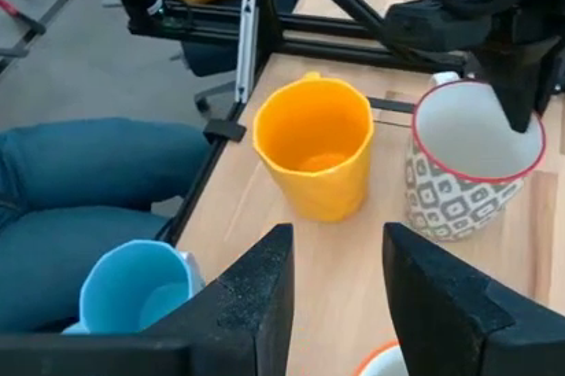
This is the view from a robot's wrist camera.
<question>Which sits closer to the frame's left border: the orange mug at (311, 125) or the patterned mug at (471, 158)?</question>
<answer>the orange mug</answer>
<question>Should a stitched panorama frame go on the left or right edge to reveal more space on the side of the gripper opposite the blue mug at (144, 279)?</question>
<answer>right</answer>
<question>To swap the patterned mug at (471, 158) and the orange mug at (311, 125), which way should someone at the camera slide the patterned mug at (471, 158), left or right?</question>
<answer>left</answer>
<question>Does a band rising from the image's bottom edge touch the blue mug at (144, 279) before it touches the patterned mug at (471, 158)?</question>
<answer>yes</answer>
